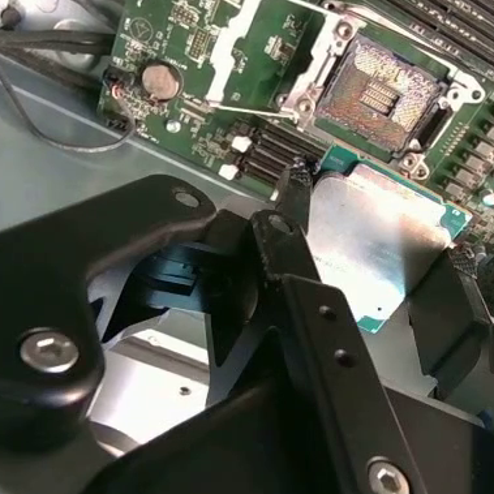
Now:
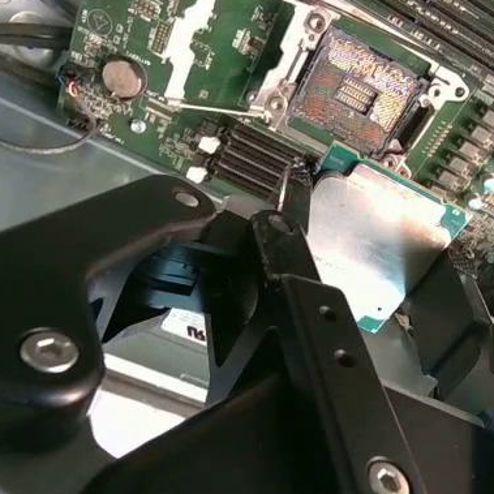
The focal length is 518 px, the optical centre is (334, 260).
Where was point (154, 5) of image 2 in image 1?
[192, 14]
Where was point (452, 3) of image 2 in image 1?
[471, 12]
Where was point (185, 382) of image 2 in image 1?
hidden
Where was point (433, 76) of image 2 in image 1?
[452, 80]
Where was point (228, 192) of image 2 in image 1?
[257, 189]
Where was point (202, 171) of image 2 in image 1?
[233, 169]
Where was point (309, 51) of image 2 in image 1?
[336, 57]
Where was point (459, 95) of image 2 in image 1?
[476, 98]
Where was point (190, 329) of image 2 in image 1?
hidden
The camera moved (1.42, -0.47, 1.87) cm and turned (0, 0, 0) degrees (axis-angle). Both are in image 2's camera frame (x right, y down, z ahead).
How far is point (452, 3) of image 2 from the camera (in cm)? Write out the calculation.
Same point in image 1: (471, 12)
Lens distortion: small
Corrected for the turn = (471, 12) rotated by (0, 0, 0) degrees = (471, 12)
Parallax in x = 471 - 452 = 19 px
Pixels from centre = 471 - 334 = 137 px
Depth = (focal length · move right - pixels from centre · move ahead) / parallax = (518 · 1.42 - 137 · 1.87) / 19 = (735.56 - 256.19) / 19 = 479.37 / 19 = 25.2 cm
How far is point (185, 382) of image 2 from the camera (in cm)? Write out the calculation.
Same point in image 1: hidden, so can't triangulate
Depth ≈ 19.3 cm
